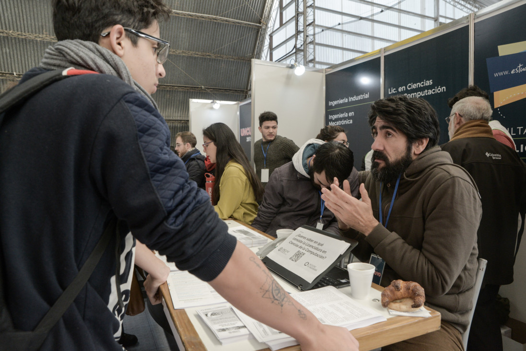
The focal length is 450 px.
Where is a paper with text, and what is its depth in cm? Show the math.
Pixel: (308, 252)
Edges: (267, 257), (346, 248)
Size in pixels = √((346 - 267)² + (257 - 248)²) = 80 px
Physical size ≈ 23.2 cm
Distance from the camera = focal length · physical size / size in pixels = 450 · 23.2 / 80 = 130.5 cm
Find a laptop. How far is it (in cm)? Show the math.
Pixel: (324, 276)
Edges: (275, 274), (357, 244)
Size in pixels = √((357 - 275)² + (274 - 244)²) = 87 px
Physical size ≈ 24.6 cm
Distance from the camera = focal length · physical size / size in pixels = 450 · 24.6 / 87 = 127.2 cm
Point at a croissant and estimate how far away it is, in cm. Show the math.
Pixel: (403, 296)
Edges: (381, 296), (425, 296)
Size in pixels = 425 - 381 = 44 px
Physical size ≈ 10.5 cm
Distance from the camera = focal length · physical size / size in pixels = 450 · 10.5 / 44 = 107.4 cm
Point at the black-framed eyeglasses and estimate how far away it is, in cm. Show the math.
Pixel: (158, 49)
Edges: (104, 31), (168, 52)
Size in pixels = √((168 - 104)² + (52 - 31)²) = 67 px
Physical size ≈ 13.2 cm
Distance from the camera = focal length · physical size / size in pixels = 450 · 13.2 / 67 = 88.7 cm
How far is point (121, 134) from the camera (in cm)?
66.5
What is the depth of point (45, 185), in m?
0.67
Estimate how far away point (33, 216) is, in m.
0.67
